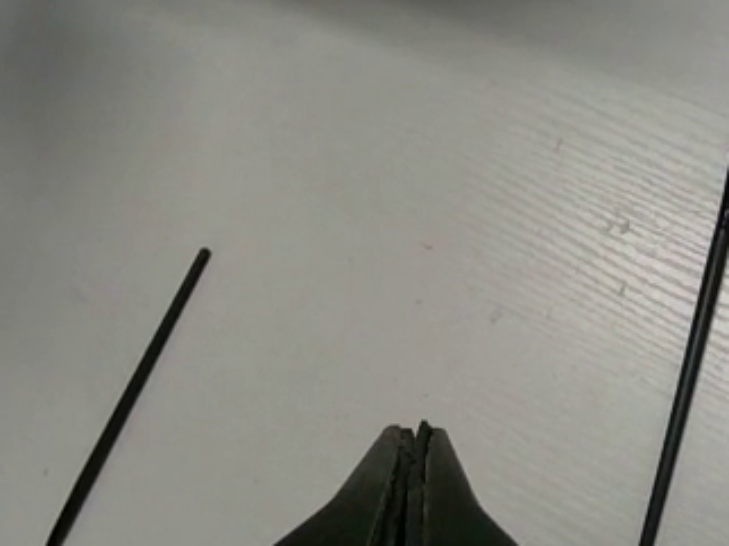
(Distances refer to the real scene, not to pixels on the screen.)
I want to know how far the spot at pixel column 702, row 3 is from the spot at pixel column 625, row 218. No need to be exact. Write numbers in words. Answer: eighty-two millimetres
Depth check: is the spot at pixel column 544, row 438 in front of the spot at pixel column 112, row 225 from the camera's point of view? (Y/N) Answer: Y
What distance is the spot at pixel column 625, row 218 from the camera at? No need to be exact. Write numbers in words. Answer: three hundred ten millimetres
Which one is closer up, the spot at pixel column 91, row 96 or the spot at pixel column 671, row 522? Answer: the spot at pixel column 671, row 522
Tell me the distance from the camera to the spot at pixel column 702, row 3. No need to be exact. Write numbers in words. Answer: three hundred fifteen millimetres
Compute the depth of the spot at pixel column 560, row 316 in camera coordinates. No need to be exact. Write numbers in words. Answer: three hundred thirteen millimetres
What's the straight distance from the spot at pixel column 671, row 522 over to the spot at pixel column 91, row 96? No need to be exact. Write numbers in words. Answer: three hundred twenty-six millimetres
